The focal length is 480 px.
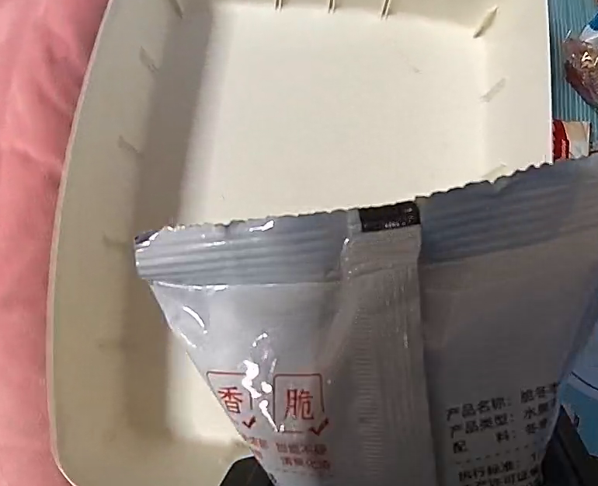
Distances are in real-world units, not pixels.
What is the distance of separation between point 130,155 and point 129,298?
0.09m

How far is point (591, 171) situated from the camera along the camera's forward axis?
0.237 feet

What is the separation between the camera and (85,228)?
24.1 cm

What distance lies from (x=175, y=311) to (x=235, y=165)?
0.742 feet

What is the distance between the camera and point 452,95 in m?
0.31

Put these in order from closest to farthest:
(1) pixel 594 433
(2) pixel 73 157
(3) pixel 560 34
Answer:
(2) pixel 73 157 → (1) pixel 594 433 → (3) pixel 560 34

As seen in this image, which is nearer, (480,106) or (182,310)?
(182,310)

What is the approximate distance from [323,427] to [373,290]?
28 mm

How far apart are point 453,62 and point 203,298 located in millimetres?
290

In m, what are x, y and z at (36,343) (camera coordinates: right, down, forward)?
(-0.276, 0.090, 0.432)

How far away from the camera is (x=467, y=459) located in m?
0.08

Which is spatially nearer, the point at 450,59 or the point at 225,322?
the point at 225,322

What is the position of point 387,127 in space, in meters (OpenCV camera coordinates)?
(0.055, -0.076, 0.307)

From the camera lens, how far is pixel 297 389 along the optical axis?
0.08 m

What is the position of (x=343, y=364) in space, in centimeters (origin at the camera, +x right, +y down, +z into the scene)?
(0.7, 2.1, 8.1)

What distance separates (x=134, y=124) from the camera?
0.29 m

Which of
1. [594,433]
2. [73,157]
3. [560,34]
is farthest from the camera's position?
[560,34]

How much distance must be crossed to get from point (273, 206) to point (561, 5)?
11.23 inches

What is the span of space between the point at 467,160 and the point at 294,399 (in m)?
0.26

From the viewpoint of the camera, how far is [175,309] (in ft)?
0.30

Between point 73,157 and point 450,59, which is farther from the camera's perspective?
point 450,59

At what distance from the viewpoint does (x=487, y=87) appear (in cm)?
30.3

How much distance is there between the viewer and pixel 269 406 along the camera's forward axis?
0.09m
